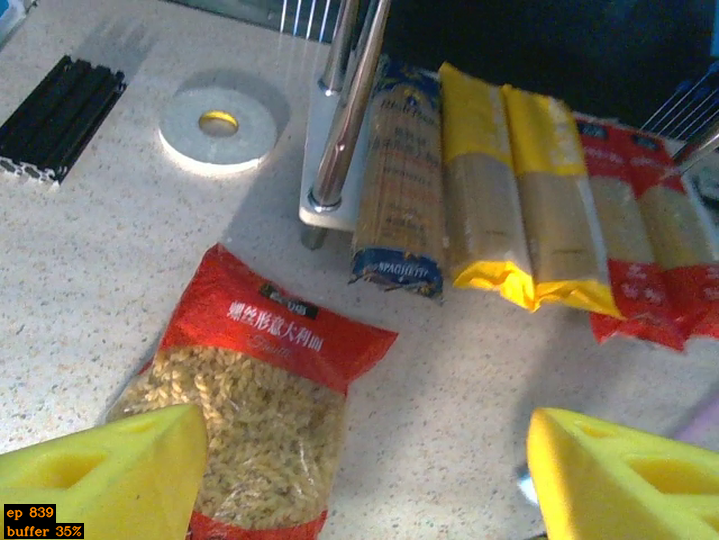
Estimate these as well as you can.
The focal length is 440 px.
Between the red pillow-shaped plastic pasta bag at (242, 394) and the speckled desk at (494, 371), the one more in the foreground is the red pillow-shaped plastic pasta bag.
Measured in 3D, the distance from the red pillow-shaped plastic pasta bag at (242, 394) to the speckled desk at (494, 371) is 23.8 centimetres.
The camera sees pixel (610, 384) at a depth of 44.4 centimetres.
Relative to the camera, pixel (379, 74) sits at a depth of 46.0 centimetres.
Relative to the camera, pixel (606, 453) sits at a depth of 6.8 centimetres.
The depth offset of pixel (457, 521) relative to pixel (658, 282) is -6.7 centimetres.
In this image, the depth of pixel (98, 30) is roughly 50.9 centimetres.
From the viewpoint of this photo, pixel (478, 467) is 36.3 centimetres away.
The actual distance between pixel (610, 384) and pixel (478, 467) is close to 18.4 centimetres.
